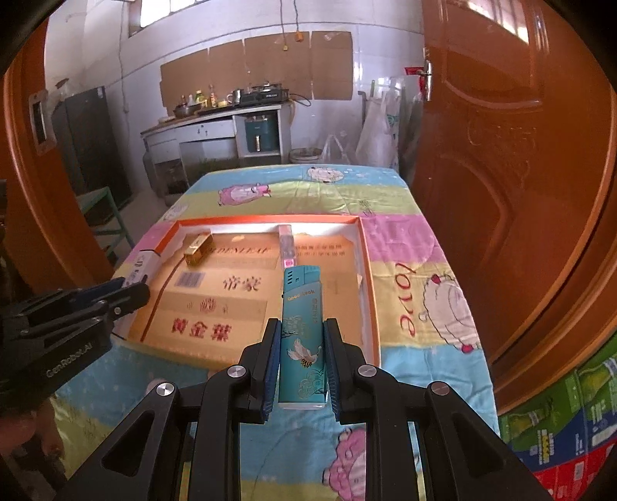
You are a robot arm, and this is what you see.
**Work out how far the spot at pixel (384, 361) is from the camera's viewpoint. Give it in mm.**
About 206 mm.

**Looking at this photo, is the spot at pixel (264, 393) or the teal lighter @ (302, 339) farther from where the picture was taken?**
The teal lighter @ (302, 339).

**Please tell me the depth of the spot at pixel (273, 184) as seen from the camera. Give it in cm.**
About 51.4 cm.

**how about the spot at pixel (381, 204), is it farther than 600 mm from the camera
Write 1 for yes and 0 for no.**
0

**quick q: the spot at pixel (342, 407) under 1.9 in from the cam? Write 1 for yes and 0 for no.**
0

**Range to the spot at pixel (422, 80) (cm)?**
About 66.0 cm.

